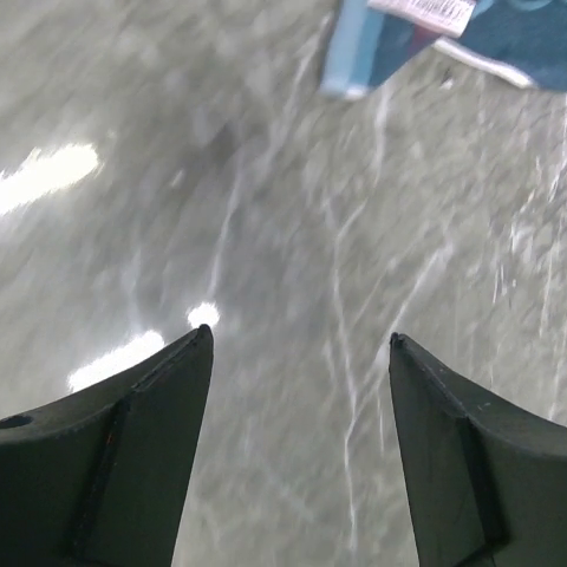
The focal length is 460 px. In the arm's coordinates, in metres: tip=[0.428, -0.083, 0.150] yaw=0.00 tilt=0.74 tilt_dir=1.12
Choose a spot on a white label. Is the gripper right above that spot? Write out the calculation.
White label: pixel (444, 17)
Where the gripper would land: (226, 267)
Gap right in the image ~ 0.104 m
Gap up in the image ~ 0.130 m
Image right, in the arm's axes = (cos(yaw), sin(yaw)) = (cos(0.00), sin(0.00)) = (1.000, 0.000)
Image up, in the arm's axes = (-sin(yaw), cos(yaw)) = (0.000, 1.000)
Move = gap right * image right + gap up * image up = 0.104 * (1.000, 0.000) + 0.130 * (0.000, 1.000) = (0.104, 0.130) m
Target = tip + move = (0.428, -0.083) + (0.104, 0.130) = (0.532, 0.047) m
Distance to move = sqrt(0.104**2 + 0.130**2) = 0.166 m
Lined up (within 0.02 m)? 0.166 >= 0.02, so no
